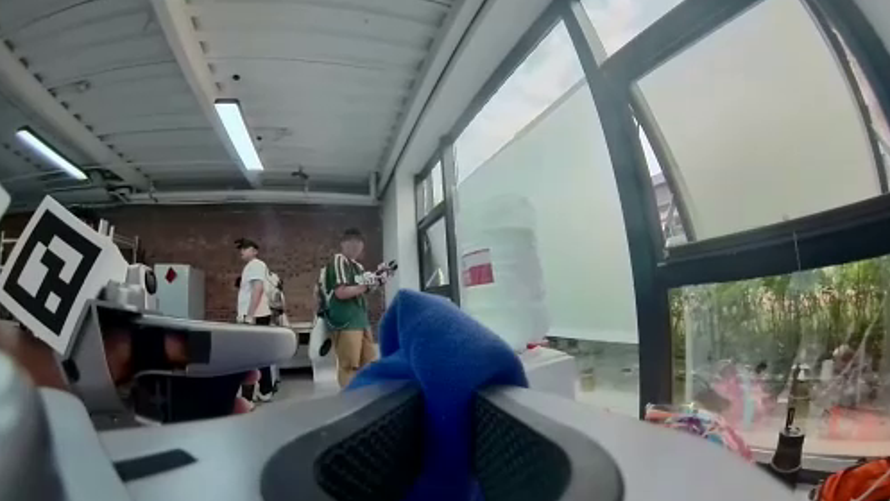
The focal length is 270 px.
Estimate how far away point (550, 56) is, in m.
1.341
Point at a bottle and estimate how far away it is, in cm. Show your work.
Location: (502, 280)
Endpoints: (460, 279), (542, 270)
Size in the image = sqrt((542 - 460)^2 + (279 - 270)^2) = 82 px
Real size ≈ 24.1 cm
Distance from the camera = focal length * real size / size in the image = 270 * 24.1 / 82 = 79.4 cm
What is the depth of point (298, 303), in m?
3.585
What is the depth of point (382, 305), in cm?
352.8
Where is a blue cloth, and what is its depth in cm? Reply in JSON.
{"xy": [434, 346], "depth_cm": 9.6}
